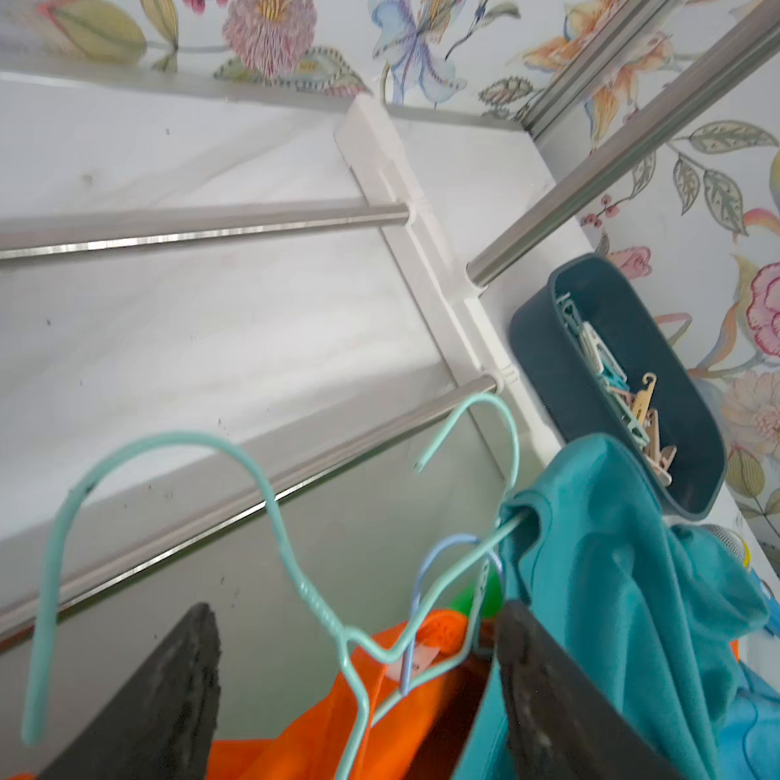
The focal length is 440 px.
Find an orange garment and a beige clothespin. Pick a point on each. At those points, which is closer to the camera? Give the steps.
Orange garment: at (411, 749), depth ≈ 15.3 cm
Beige clothespin: at (641, 404), depth ≈ 46.8 cm
Depths: 15.3 < 46.8
Closer: orange garment
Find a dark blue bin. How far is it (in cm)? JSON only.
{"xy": [589, 277], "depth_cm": 47.7}
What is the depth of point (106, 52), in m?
0.342
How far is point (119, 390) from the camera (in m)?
0.246
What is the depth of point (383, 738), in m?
0.148
